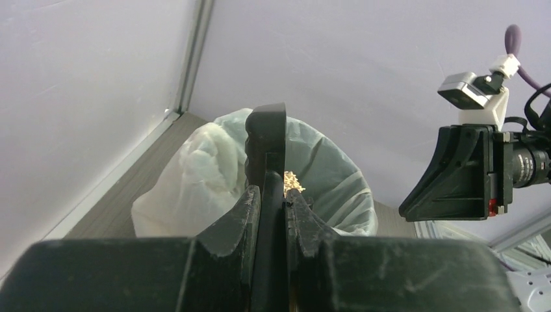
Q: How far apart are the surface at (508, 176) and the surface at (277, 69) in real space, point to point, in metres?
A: Somewhere around 0.50 metres.
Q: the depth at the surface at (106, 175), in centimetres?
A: The camera is 53 centimetres from the surface at (106, 175).
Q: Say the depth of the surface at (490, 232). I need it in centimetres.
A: It's roughly 83 centimetres from the lens.
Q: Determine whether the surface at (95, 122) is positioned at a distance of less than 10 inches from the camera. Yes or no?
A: no
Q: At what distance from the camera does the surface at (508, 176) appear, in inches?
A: About 11 inches from the camera.
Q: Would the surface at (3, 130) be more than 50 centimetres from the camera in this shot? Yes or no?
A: no
